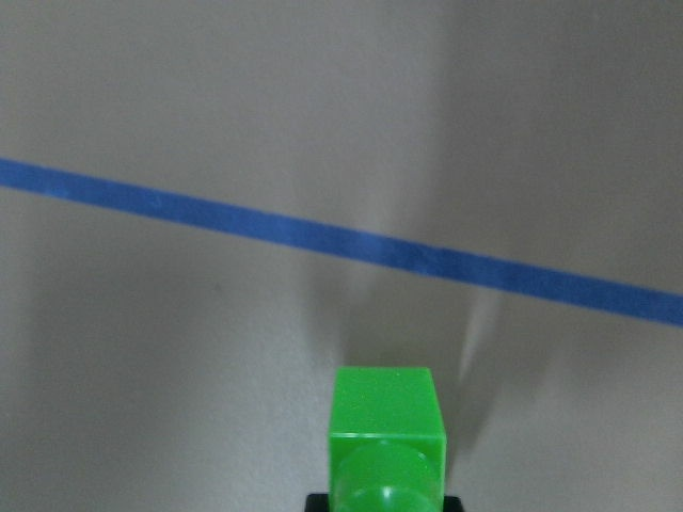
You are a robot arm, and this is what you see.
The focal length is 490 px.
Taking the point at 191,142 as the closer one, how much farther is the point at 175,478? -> 0.027 meters
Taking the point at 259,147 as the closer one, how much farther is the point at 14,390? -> 0.033 meters
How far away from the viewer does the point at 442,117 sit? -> 0.163 meters
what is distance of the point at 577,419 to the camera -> 0.175 meters
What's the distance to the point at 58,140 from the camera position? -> 0.184 meters
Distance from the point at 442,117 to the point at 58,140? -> 0.141 meters
